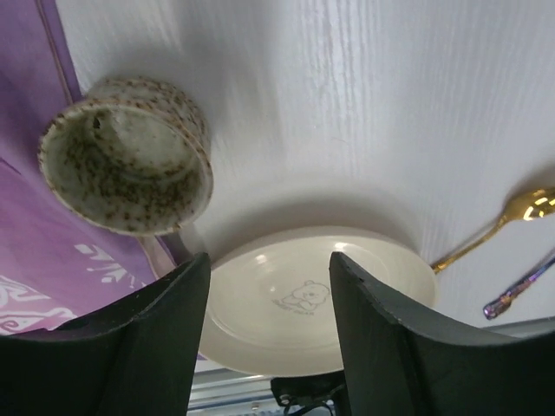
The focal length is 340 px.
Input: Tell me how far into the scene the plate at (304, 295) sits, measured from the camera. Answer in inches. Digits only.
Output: 11.3
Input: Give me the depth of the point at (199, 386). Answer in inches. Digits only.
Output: 15.6
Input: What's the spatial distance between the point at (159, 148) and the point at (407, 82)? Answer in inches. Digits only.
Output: 5.2
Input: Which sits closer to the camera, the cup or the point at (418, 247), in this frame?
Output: cup
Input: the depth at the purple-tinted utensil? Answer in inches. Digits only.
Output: 12.2
